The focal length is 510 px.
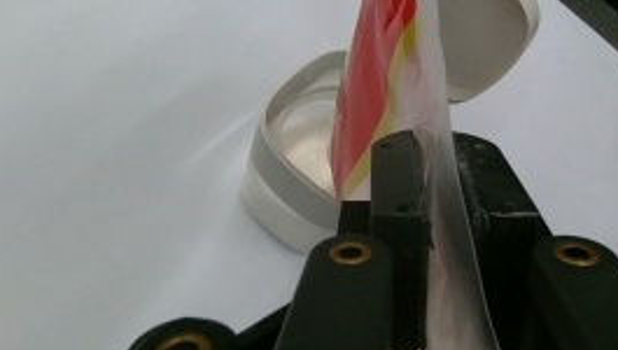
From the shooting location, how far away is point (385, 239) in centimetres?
8.1

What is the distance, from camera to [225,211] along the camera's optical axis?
1.039 feet

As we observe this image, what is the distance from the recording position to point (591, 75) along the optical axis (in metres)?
0.416

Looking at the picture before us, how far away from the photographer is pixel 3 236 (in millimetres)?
290

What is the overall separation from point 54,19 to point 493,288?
34.3 cm

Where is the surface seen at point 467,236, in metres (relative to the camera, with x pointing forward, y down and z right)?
(0.078, 0.010, 0.025)

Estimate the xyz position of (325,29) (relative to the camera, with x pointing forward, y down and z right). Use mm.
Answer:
(380, -110, 13)

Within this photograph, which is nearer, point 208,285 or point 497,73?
point 497,73

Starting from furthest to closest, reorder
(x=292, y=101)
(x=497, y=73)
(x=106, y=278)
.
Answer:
(x=106, y=278)
(x=292, y=101)
(x=497, y=73)

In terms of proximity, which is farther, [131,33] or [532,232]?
[131,33]

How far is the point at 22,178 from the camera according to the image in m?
0.302

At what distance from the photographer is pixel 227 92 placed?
0.345 metres

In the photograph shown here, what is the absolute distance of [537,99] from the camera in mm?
396

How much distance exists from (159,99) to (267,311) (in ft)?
0.490

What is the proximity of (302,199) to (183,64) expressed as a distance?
0.158m

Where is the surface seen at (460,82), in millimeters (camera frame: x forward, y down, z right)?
(242, -46, 75)

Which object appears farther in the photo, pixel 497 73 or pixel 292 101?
pixel 292 101

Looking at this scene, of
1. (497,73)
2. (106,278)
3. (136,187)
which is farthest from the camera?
(136,187)

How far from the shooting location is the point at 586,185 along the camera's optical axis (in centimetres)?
37.8

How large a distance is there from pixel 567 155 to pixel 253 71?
25.4cm

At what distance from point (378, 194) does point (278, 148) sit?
0.476ft

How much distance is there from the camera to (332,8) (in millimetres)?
388

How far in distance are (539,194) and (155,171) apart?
27.2 cm
